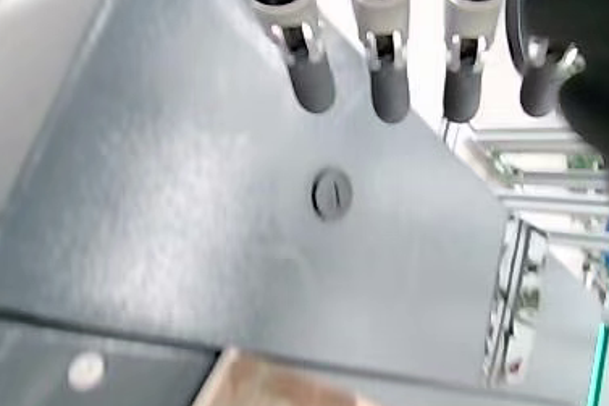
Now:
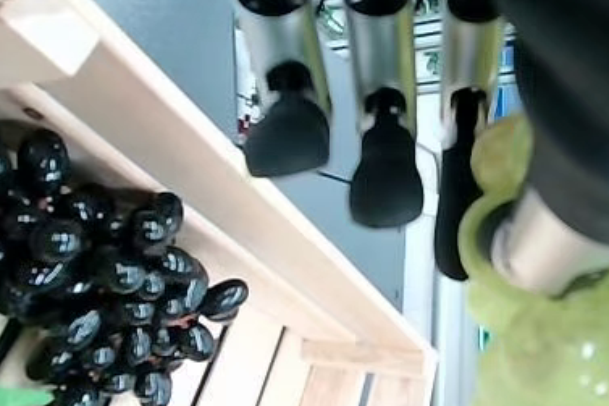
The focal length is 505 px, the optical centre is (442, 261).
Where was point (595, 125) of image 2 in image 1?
on the gripper
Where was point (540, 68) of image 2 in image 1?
on the gripper
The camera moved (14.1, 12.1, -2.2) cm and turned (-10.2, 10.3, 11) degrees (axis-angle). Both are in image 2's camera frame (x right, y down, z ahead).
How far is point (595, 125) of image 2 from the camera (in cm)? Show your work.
In image 1: it moves with the camera, so can't triangulate
Estimated depth ~ 6.4 cm
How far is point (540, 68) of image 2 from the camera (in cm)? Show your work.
In image 1: it moves with the camera, so can't triangulate
Estimated depth ~ 6.7 cm
